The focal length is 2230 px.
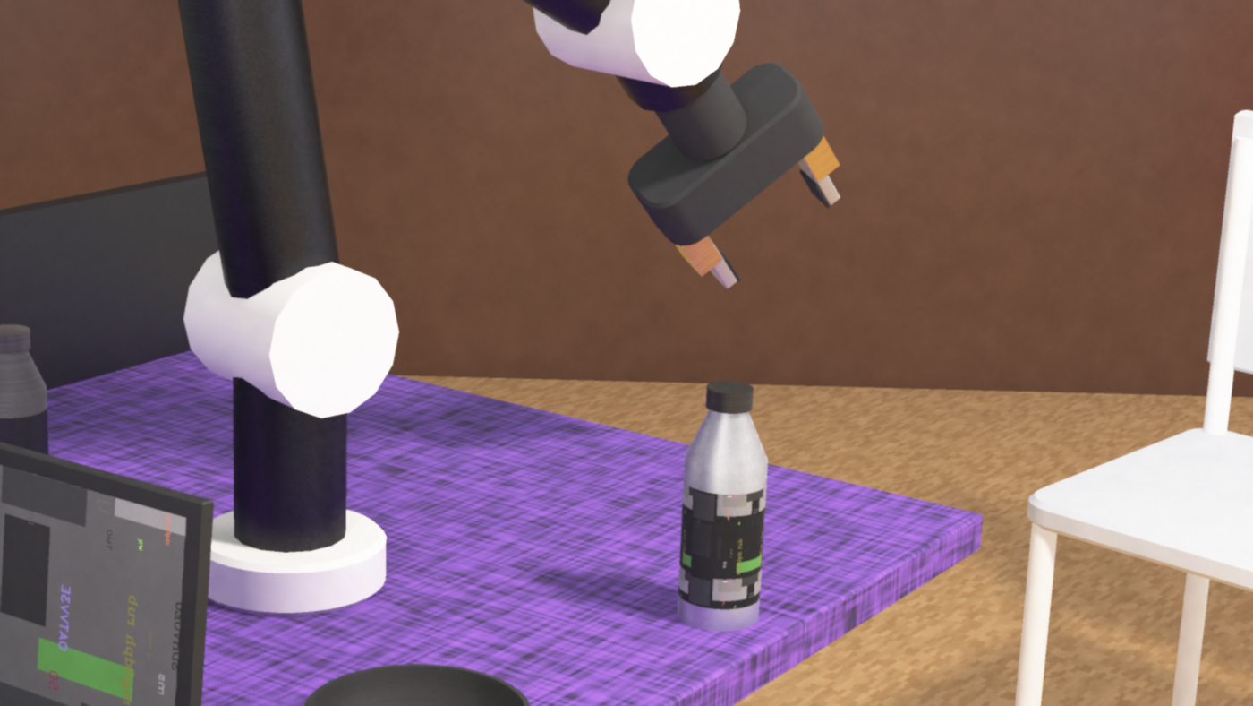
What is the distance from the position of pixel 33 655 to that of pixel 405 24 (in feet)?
10.722

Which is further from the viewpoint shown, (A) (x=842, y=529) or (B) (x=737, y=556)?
(A) (x=842, y=529)

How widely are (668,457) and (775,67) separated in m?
0.337

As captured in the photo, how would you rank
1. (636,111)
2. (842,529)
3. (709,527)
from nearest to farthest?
(709,527) → (842,529) → (636,111)

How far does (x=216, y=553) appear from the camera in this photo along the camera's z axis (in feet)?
4.716

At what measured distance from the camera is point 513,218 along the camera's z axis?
4.384 meters

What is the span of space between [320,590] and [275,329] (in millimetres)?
178

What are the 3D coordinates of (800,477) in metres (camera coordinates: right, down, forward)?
(0.136, 0.098, 1.744)

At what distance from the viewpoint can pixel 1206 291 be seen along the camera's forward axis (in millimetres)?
4492

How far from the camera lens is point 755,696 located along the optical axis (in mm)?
3021

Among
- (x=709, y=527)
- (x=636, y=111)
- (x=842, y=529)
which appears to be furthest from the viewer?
(x=636, y=111)

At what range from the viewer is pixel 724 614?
143.3cm

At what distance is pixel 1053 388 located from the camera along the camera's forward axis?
178.39 inches

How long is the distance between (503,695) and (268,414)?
0.281 metres

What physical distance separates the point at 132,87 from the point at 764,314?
51.69 inches

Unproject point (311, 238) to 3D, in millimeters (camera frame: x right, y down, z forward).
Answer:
(-197, -71, 1392)

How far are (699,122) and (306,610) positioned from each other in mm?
439

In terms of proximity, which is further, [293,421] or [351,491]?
[351,491]

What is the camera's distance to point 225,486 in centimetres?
166.9

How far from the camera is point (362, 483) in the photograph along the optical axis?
5.543ft

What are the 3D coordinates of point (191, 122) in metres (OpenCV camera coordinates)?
(-0.839, -0.445, 4.304)

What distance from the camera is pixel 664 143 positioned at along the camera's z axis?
64.32 inches
